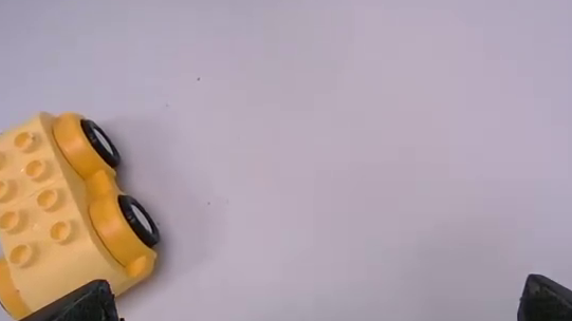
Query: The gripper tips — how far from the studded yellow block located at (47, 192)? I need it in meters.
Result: 0.13
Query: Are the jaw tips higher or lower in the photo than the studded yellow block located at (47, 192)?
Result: lower
